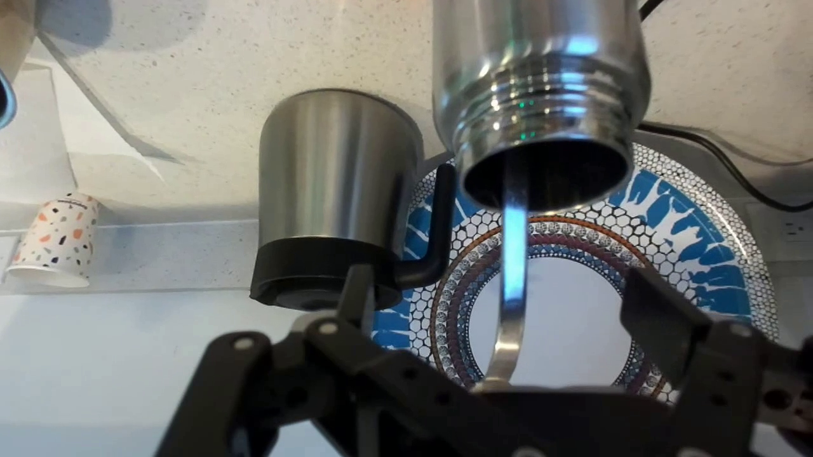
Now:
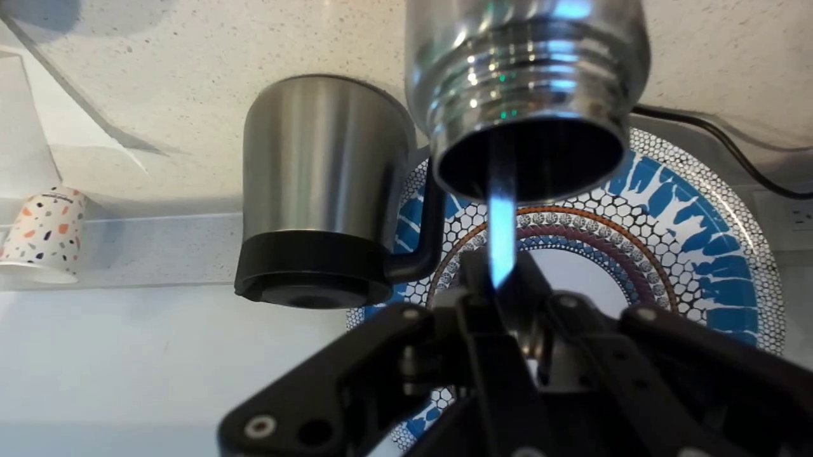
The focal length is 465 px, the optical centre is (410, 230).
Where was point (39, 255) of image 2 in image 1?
[54, 259]
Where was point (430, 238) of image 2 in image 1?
[438, 245]
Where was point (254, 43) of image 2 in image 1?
[273, 59]
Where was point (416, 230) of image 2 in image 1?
[424, 238]
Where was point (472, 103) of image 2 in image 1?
[495, 125]
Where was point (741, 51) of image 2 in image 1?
[734, 71]
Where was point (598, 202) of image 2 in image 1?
[599, 212]
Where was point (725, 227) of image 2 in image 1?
[720, 238]
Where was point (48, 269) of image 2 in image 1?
[63, 273]
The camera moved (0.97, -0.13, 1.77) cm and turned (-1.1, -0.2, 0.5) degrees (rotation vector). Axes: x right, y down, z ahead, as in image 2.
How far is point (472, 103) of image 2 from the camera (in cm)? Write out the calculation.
In image 1: (495, 125)
Lens distortion: small
Without the rotation = (495, 125) rotated by (1.1, 0.2, -0.5) degrees = (496, 115)
Shift in x = 496 − 472 = 24 px
Pixels from centre = 496 − 410 = 86 px
Depth = (focal length × move right − pixels from centre × move ahead) ÷ shift = (465 × 0.97 − 86 × 1.77) ÷ 24 = (451.05 − 152.22) ÷ 24 = 298.83 ÷ 24 = 12.5 cm
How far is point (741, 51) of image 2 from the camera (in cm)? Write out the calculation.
In image 1: (734, 71)
Lens distortion: small
Without the rotation = (734, 71) rotated by (1.1, 0.2, -0.5) degrees = (737, 58)
Shift in y = 58 − 51 = 7 px, too small to triangulate
Depth ≈ 37.1 cm
